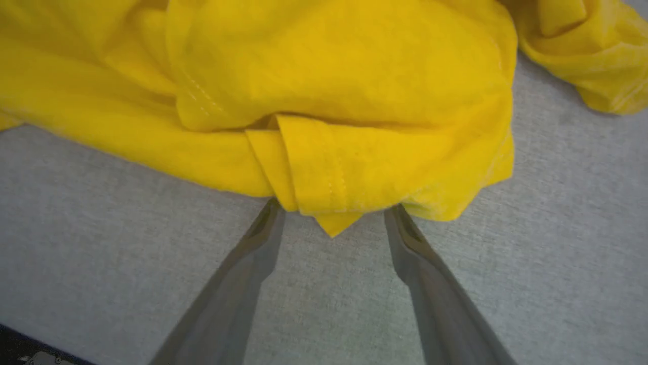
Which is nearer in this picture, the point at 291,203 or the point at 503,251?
the point at 291,203

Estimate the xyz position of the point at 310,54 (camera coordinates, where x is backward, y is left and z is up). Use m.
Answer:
(-0.079, 0.004, 0.041)

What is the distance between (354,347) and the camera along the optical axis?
0.116 metres

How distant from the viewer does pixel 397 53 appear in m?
0.084

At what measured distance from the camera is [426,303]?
2.62 inches

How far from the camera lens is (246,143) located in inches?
3.62

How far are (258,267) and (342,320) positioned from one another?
0.062m

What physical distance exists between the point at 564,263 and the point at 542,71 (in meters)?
0.101

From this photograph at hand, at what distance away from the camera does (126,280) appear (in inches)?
4.34

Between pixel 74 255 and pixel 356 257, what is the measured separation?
131 millimetres

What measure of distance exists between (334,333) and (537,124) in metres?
0.148

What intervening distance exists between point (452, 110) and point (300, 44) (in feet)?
0.192

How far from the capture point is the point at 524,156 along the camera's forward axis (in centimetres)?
12.5

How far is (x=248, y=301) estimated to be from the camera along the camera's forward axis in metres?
0.070

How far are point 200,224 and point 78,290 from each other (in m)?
0.063

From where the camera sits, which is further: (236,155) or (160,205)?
(160,205)

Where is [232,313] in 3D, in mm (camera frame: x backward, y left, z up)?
(-61, 23, -33)

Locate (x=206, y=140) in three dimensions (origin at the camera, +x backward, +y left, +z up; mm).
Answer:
(-93, 44, 16)

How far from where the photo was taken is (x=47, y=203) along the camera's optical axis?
11.0 cm

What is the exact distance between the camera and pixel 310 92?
8.1cm

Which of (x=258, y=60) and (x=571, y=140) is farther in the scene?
(x=571, y=140)
